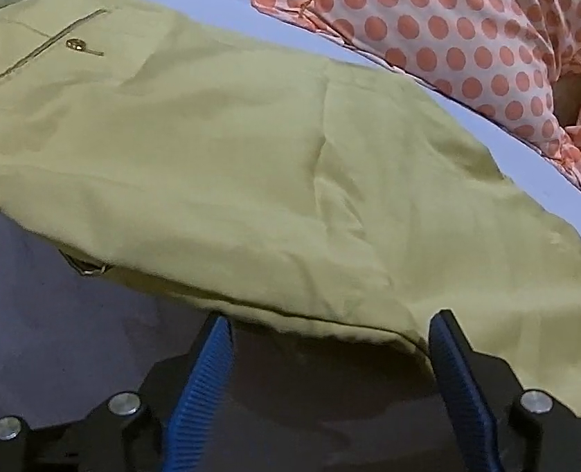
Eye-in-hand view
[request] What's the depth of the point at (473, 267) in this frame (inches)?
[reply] The camera is 9.0in from the point at (473, 267).
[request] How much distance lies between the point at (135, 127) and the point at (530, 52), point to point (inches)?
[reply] I'd say 22.0in.
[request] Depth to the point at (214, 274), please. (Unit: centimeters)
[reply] The depth is 12.5cm.
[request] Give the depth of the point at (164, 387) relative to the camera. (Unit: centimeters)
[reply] The point at (164, 387) sits about 8.4cm away.
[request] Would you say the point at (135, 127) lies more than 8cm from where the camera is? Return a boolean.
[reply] True
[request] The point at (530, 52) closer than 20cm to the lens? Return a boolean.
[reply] False
